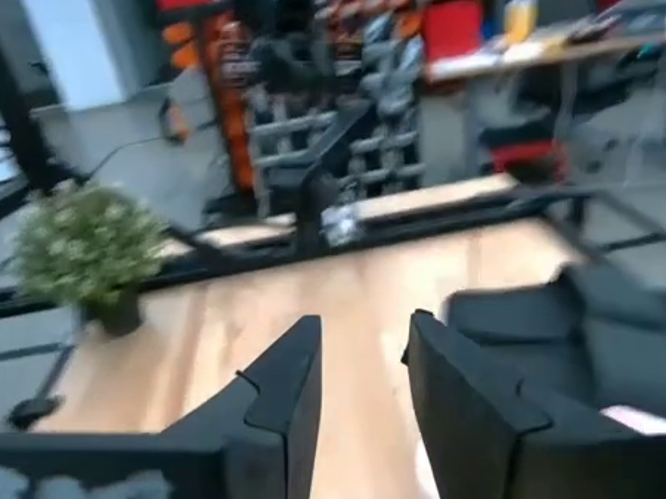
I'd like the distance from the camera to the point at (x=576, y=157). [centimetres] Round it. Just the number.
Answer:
305
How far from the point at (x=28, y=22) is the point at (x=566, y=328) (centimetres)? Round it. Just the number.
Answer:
619
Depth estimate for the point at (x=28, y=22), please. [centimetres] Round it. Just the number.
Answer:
493
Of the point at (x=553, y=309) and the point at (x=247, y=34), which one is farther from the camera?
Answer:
point at (x=247, y=34)
